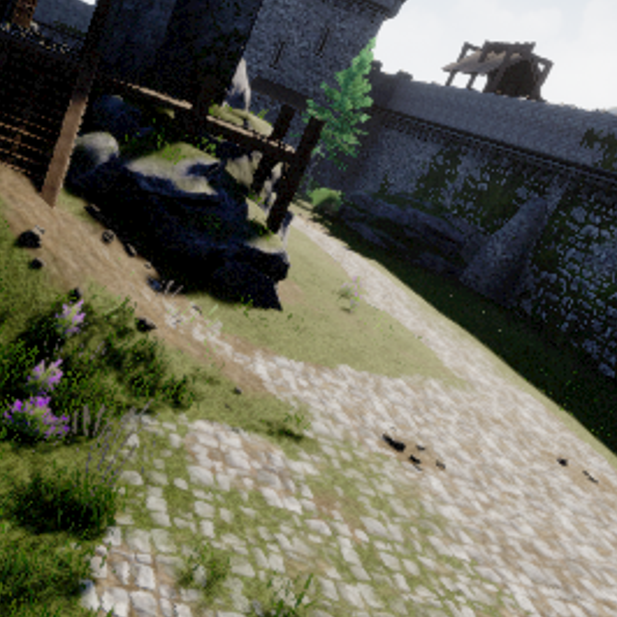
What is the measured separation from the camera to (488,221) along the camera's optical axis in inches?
1773

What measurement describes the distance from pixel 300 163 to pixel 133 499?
12.4m

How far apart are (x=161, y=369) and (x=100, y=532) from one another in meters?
4.76

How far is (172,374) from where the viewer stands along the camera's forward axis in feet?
40.0

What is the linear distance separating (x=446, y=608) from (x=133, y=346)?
6003 millimetres

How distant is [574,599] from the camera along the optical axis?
40.4 ft

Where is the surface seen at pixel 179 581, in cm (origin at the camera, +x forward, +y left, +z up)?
(813, 146, -297)

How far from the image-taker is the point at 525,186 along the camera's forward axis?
141 ft

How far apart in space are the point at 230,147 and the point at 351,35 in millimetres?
38032

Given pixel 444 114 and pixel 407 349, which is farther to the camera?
pixel 444 114

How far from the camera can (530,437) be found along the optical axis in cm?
1933

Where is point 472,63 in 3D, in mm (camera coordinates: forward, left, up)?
(52868, -10509, 16697)

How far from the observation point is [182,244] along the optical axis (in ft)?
57.0

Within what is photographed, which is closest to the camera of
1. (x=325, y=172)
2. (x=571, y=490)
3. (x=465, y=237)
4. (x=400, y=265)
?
(x=571, y=490)

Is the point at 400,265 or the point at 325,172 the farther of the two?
the point at 325,172

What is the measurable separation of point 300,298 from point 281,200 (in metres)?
3.34

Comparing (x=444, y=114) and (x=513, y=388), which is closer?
(x=513, y=388)

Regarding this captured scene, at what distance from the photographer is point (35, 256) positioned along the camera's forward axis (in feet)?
40.4

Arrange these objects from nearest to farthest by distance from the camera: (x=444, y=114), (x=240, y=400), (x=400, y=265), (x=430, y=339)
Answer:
(x=240, y=400) < (x=430, y=339) < (x=400, y=265) < (x=444, y=114)

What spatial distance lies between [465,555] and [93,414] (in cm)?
593

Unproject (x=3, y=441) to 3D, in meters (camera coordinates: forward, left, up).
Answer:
(8.85, 3.85, -1.68)

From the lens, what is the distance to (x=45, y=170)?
1504 centimetres

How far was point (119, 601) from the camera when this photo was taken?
290 inches
